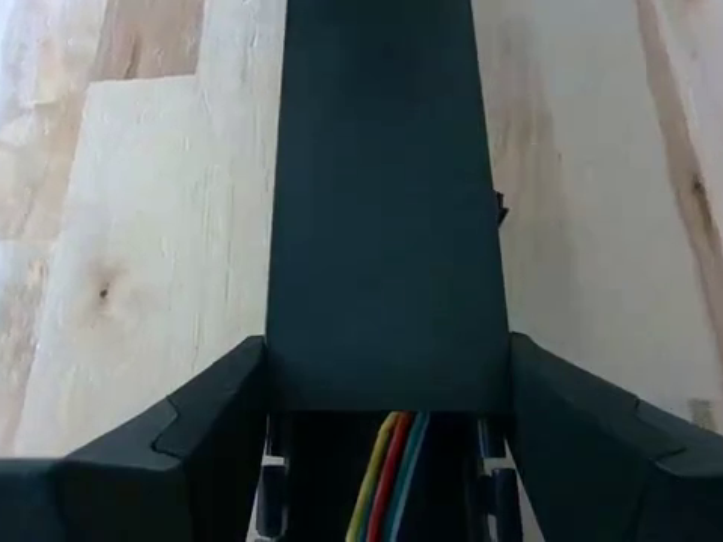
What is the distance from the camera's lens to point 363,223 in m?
0.110

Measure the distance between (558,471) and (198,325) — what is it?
11.9cm

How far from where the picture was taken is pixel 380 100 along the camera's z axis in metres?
0.120

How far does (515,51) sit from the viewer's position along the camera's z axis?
7.69 inches

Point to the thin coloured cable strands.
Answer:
[387, 479]

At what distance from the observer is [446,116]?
11.9 cm

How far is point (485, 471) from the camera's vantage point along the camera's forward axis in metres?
0.100

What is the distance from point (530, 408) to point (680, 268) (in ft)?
0.364

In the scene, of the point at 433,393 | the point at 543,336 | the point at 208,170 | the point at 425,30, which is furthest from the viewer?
the point at 208,170

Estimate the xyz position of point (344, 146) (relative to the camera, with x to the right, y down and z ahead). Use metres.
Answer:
(-0.004, -0.029, 0.116)

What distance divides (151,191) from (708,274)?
19.4 cm

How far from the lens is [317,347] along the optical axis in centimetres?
10.1

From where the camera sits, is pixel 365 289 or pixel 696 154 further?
pixel 696 154

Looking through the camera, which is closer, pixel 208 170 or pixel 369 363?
pixel 369 363

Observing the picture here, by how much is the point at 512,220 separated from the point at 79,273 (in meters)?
0.153

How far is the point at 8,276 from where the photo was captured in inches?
6.56

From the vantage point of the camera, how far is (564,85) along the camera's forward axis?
190 millimetres

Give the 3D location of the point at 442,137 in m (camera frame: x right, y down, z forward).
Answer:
(0.019, -0.031, 0.117)
